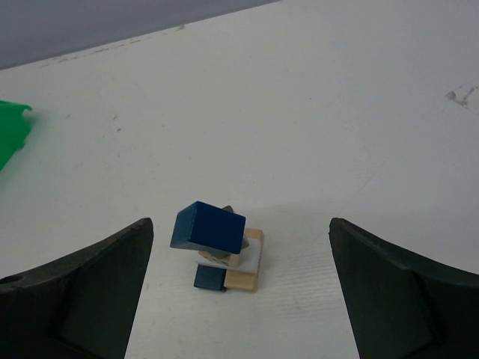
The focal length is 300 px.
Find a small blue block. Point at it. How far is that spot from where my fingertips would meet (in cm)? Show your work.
Where the fingertips would meet: pixel (242, 219), depth ≈ 14.9 cm
Small blue block: pixel (210, 278), depth ≈ 28.2 cm
Forward = object depth - fingertip depth = 28.2 - 14.9 = 13.3 cm
Right of the fingertips ≈ -3.2 cm
Down from the fingertips ≈ 7.3 cm
Straight-line distance = sqrt(forward^2 + right^2 + down^2) = sqrt(13.3^2 + (-3.2)^2 + 7.3^2) = 15.5 cm
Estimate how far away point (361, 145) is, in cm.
32.4
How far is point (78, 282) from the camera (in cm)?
8.2
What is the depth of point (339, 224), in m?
0.136
